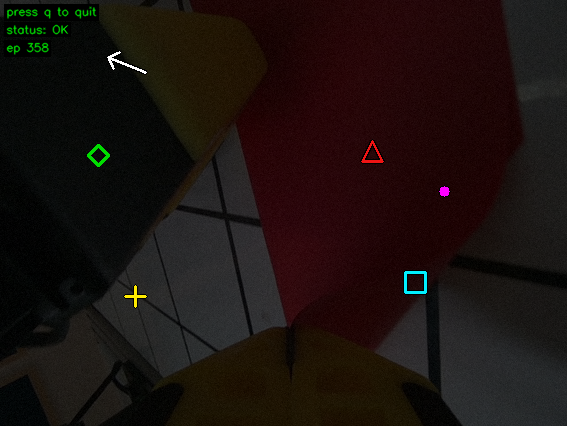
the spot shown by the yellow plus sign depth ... 33.9 cm
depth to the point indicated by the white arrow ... 7.1 cm
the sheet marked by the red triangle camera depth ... 9.7 cm
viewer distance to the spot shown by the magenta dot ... 8.7 cm
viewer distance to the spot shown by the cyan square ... 10.1 cm
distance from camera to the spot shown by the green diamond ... 7.3 cm
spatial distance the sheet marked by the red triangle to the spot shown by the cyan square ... 4.0 cm
